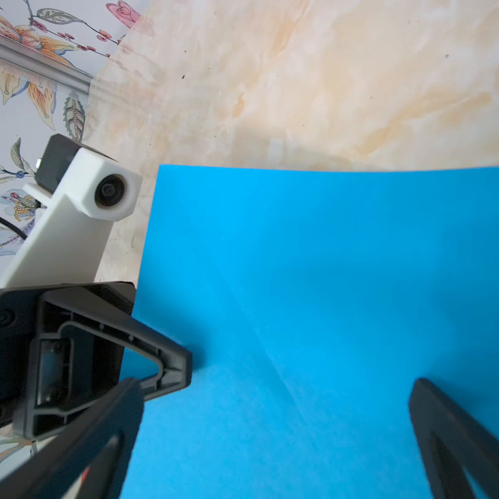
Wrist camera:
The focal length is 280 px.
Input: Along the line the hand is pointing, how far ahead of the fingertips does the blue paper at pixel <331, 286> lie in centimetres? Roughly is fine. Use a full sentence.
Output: To be level with the blue paper at pixel <331, 286>, the gripper must still advance 3 centimeters.
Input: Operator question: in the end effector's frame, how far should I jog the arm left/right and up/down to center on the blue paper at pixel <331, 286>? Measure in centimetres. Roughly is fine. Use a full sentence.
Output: The in-plane displacement from the gripper axis to the blue paper at pixel <331, 286> amounts to 2 centimeters to the right and 2 centimeters up.
